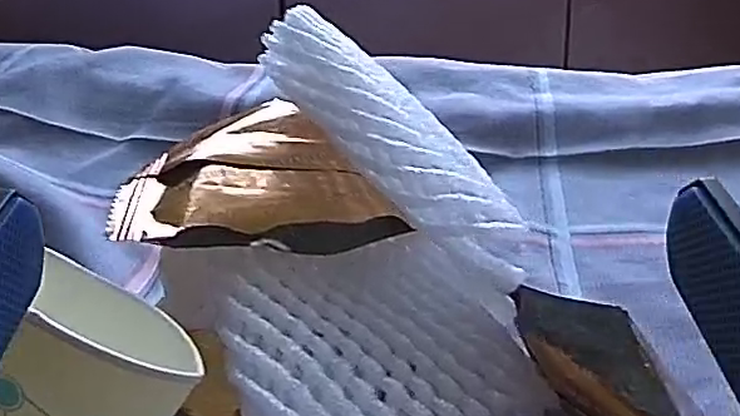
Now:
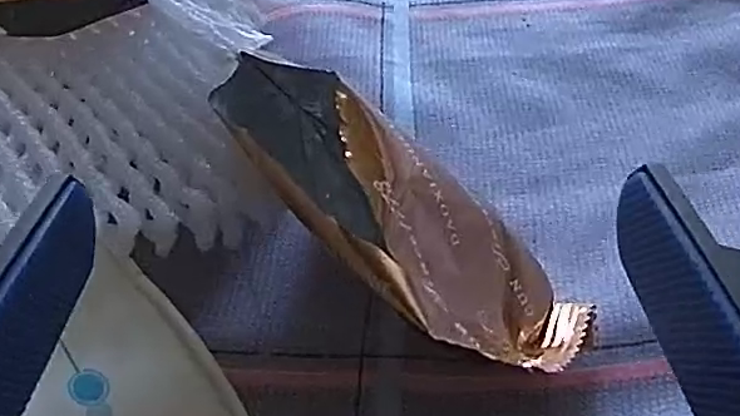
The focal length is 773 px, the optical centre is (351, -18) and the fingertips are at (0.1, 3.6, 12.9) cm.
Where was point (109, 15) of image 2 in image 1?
[375, 240]
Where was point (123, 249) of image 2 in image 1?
out of view
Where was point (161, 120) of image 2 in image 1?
[436, 335]
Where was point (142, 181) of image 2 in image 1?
[423, 384]
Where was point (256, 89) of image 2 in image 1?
[563, 317]
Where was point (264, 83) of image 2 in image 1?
[567, 312]
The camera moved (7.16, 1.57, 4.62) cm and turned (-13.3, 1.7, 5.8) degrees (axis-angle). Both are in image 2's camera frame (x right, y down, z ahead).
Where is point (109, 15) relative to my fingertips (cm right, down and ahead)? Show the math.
In image 1: (375, 240)
Lens distortion: small
Without the rotation = (375, 240) rotated by (13.3, -1.7, -5.8) degrees = (367, 50)
Parallax in x = 367 - 109 = 258 px
Pixels from centre = 367 - 351 = 16 px
Depth = (focal length · move right - pixels from centre · move ahead) / parallax = (773 · 7.16 - 16 · 4.62) / 258 = (5534.68 - 73.92) / 258 = 5460.76 / 258 = 21.2 cm
Right of the camera ≈ -6.9 cm
Down from the camera ≈ 0.9 cm
Offset = (right, down, depth) - fingertips = (-6.9, 0.9, 21.2) - (0.1, 3.6, 12.9) = (-7.0, -2.7, 8.3) cm
Between the fingers? no
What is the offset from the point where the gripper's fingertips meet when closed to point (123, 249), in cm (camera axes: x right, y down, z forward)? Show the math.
In image 1: out of view, so can't triangulate
Depth by eye ≈ 14.9 cm
Right of the camera ≈ -4.7 cm
Down from the camera ≈ 5.6 cm
Offset = (right, down, depth) - fingertips = (-4.7, 5.6, 14.9) - (0.1, 3.6, 12.9) = (-4.8, 2.0, 2.0) cm
Between the fingers? no
